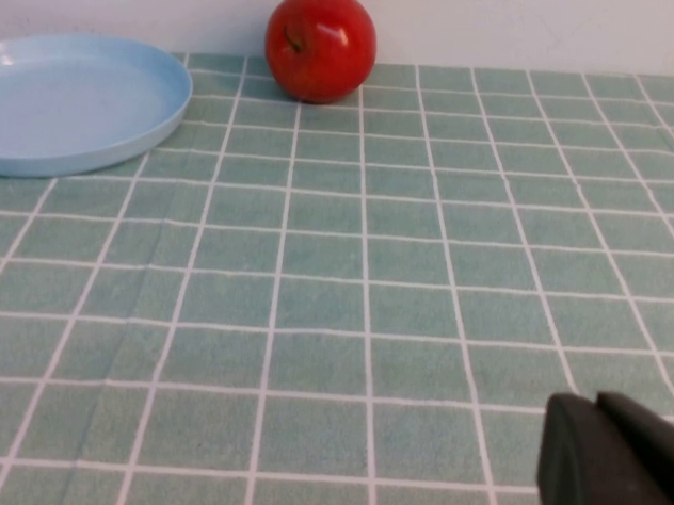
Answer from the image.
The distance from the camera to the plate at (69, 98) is 0.437 m.
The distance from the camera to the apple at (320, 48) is 0.428 m.
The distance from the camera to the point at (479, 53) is 0.523 m.
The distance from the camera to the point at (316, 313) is 0.317 m.
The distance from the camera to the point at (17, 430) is 0.258 m.
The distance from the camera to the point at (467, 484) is 0.259 m.
